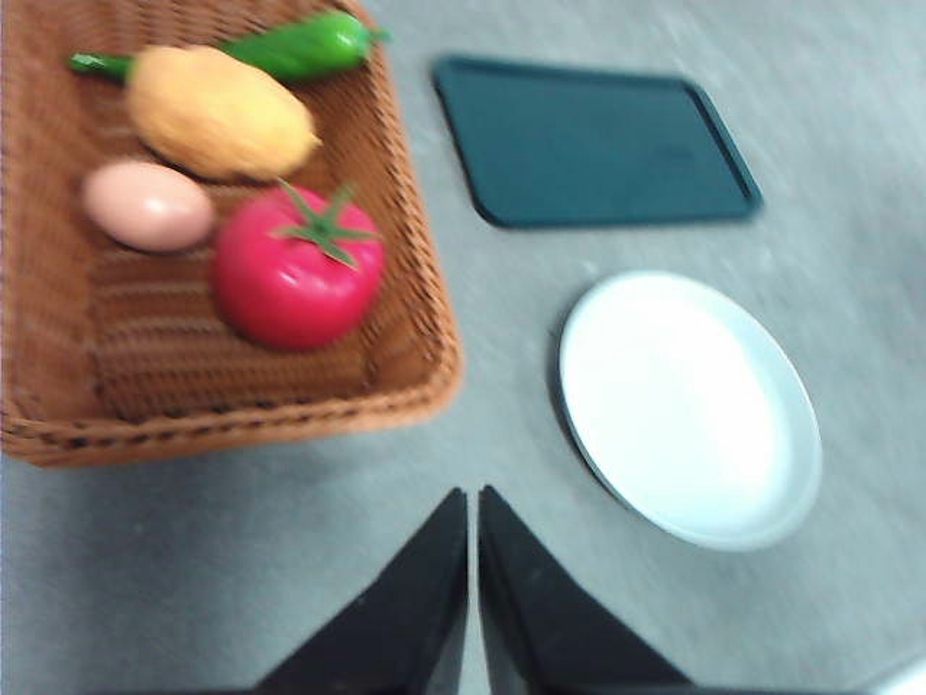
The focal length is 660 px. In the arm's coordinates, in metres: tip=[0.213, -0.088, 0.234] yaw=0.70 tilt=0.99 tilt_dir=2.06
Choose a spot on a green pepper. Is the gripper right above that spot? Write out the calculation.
Green pepper: at (323, 44)
Going straight down, the gripper lands at: (332, 677)
Offset right in the image ≈ -0.053 m
Offset up in the image ≈ 0.314 m
Image right, in the arm's axes = (cos(yaw), sin(yaw)) = (cos(0.70), sin(0.70)) = (0.765, 0.644)
Image up, in the arm's axes = (-sin(yaw), cos(yaw)) = (-0.644, 0.765)
Move = offset right * image right + offset up * image up = -0.053 * (0.765, 0.644) + 0.314 * (-0.644, 0.765) = (-0.243, 0.206) m
Target = tip + move = (0.213, -0.088) + (-0.243, 0.206) = (-0.030, 0.118) m
Distance to move = sqrt((-0.243)^2 + 0.206^2) = 0.319 m
Lined up (within 0.02 m)? 0.319 >= 0.02, so no
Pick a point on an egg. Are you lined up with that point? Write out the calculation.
Egg: at (152, 209)
Going straight down, the gripper lands at: (332, 677)
Offset right in the image ≈ -0.117 m
Offset up in the image ≈ 0.193 m
Image right, in the arm's axes = (cos(yaw), sin(yaw)) = (cos(0.70), sin(0.70)) = (0.765, 0.644)
Image up, in the arm's axes = (-sin(yaw), cos(yaw)) = (-0.644, 0.765)
Move = offset right * image right + offset up * image up = -0.117 * (0.765, 0.644) + 0.193 * (-0.644, 0.765) = (-0.214, 0.072) m
Target = tip + move = (0.213, -0.088) + (-0.214, 0.072) = (-0.001, -0.016) m
Distance to move = sqrt((-0.214)^2 + 0.072^2) = 0.226 m
Lined up (within 0.02 m)? 0.226 >= 0.02, so no
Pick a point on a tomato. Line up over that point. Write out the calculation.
Tomato: at (297, 264)
Going straight down, the gripper lands at: (332, 677)
Offset right in the image ≈ -0.045 m
Offset up in the image ≈ 0.153 m
Image right, in the arm's axes = (cos(yaw), sin(yaw)) = (cos(0.70), sin(0.70)) = (0.765, 0.644)
Image up, in the arm's axes = (-sin(yaw), cos(yaw)) = (-0.644, 0.765)
Move = offset right * image right + offset up * image up = -0.045 * (0.765, 0.644) + 0.153 * (-0.644, 0.765) = (-0.133, 0.088) m
Target = tip + move = (0.213, -0.088) + (-0.133, 0.088) = (0.080, 0.000) m
Distance to move = sqrt((-0.133)^2 + 0.088^2) = 0.159 m
Lined up to begin with (within 0.02 m)? 0.159 >= 0.02, so no
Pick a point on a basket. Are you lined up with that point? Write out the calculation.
Basket: at (126, 369)
Going straight down, the gripper lands at: (332, 677)
Offset right in the image ≈ -0.116 m
Offset up in the image ≈ 0.126 m
Image right, in the arm's axes = (cos(yaw), sin(yaw)) = (cos(0.70), sin(0.70)) = (0.765, 0.644)
Image up, in the arm's axes = (-sin(yaw), cos(yaw)) = (-0.644, 0.765)
Move = offset right * image right + offset up * image up = -0.116 * (0.765, 0.644) + 0.126 * (-0.644, 0.765) = (-0.170, 0.022) m
Target = tip + move = (0.213, -0.088) + (-0.170, 0.022) = (0.043, -0.066) m
Distance to move = sqrt((-0.170)^2 + 0.022^2) = 0.171 m
Lined up (within 0.02 m)? 0.171 >= 0.02, so no
